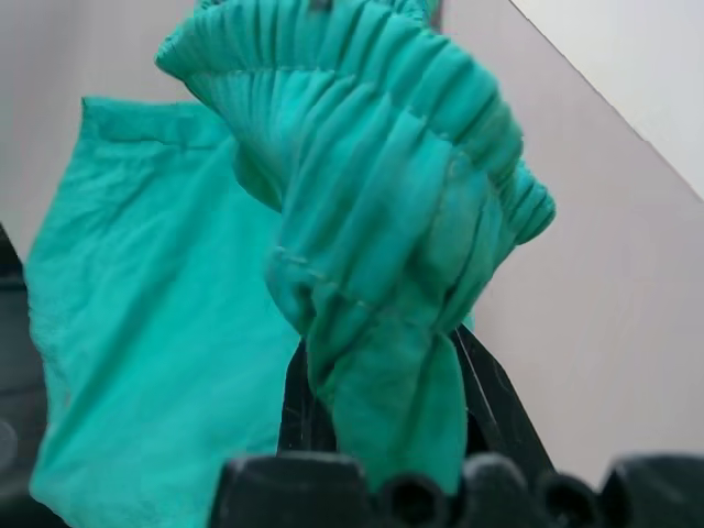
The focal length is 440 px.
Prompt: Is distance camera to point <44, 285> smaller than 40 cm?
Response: yes

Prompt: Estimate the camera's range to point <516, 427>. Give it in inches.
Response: 2.6 in

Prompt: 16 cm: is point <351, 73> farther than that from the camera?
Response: no

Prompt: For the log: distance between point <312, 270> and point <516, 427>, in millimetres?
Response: 39 mm

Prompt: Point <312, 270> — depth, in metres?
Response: 0.064 m

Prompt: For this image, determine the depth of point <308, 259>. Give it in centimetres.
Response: 6.4 cm

